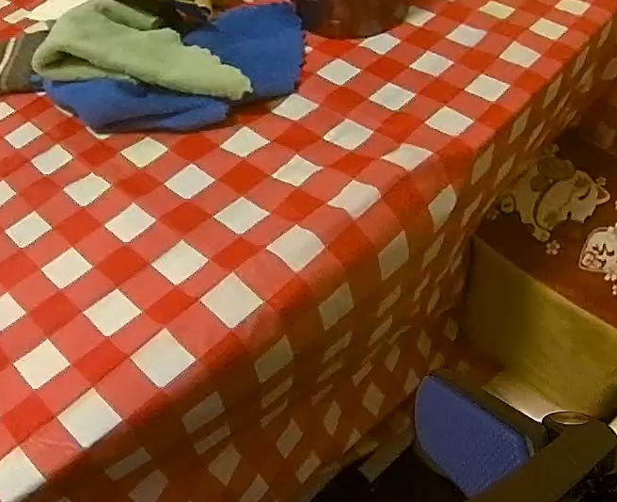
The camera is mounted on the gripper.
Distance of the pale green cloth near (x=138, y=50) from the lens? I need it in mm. Depth: 536 mm.
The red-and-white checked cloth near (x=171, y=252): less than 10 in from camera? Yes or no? No.
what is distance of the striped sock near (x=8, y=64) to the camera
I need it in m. Looks like 0.602 m.
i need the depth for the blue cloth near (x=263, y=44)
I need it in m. Looks like 0.583 m.
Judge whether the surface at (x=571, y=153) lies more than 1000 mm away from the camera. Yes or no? No.
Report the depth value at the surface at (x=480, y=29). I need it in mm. I'd estimate 589 mm.
